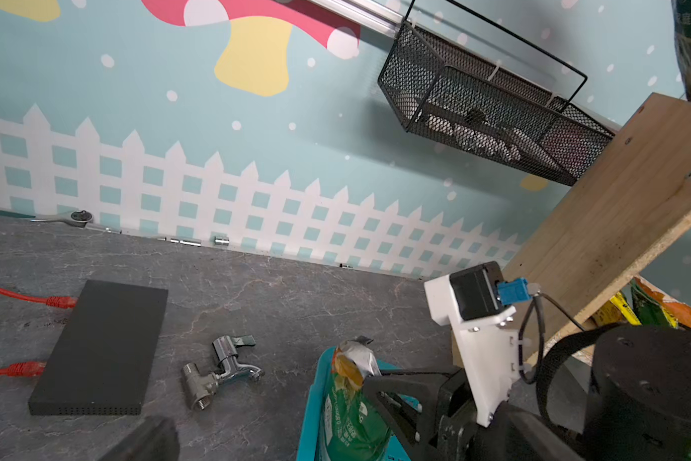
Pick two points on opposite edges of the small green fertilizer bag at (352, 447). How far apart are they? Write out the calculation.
Physical size ≈ 6.2 cm
Opposite edges: (318, 443), (385, 451)
Apparent size = √((385 − 318)² + (451 − 443)²) = 67 px
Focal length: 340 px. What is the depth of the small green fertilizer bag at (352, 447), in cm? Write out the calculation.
Distance = focal length × physical size ÷ apparent size = 340 × 6.2 ÷ 67 = 31.5 cm
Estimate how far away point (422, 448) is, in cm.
23.4
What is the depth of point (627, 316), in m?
0.418
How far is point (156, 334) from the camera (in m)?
0.428
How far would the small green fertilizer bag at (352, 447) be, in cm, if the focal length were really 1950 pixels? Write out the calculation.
Distance = focal length × physical size ÷ apparent size = 1950 × 6.2 ÷ 67 = 180.4 cm
